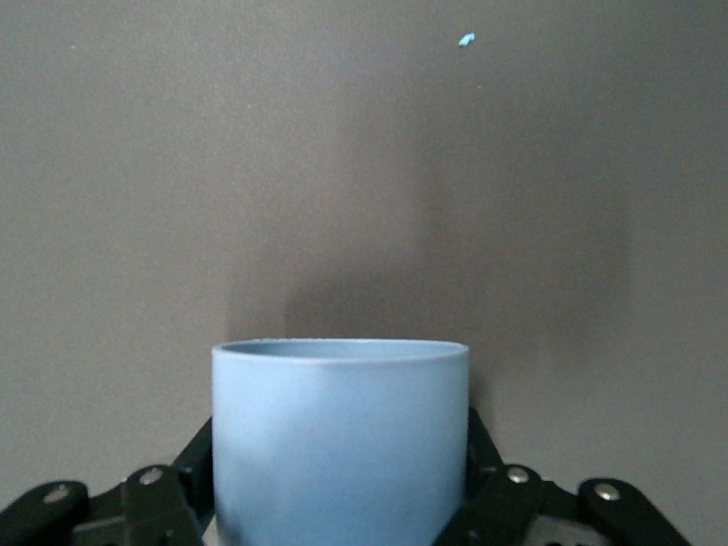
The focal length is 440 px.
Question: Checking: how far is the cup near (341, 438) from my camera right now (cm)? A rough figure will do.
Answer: 10 centimeters.

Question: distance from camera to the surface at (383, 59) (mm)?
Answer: 182 millimeters.

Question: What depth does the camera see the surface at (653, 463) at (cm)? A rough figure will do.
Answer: 17 centimeters.

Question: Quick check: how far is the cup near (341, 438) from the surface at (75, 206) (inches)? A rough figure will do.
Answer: 6 inches.

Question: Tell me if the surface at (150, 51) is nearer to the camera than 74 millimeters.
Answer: No.

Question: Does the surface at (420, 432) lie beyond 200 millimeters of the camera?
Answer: No.

